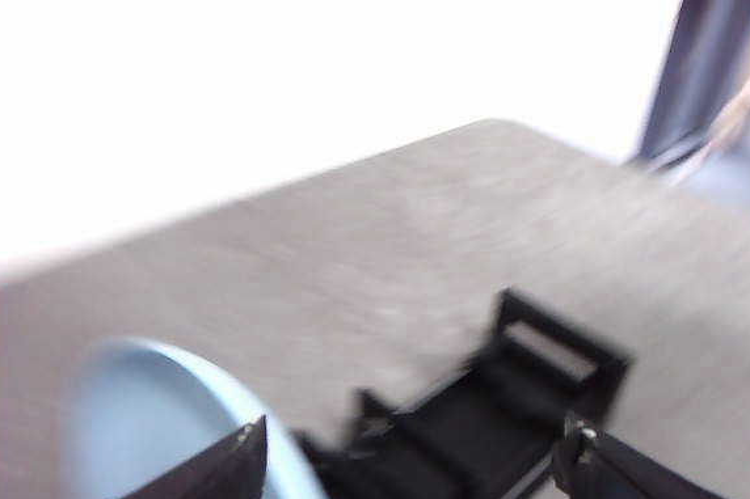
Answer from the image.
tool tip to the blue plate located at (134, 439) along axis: 5.9 inches
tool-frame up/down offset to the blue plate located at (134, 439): 3.8 inches down
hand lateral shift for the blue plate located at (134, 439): 5.7 inches left
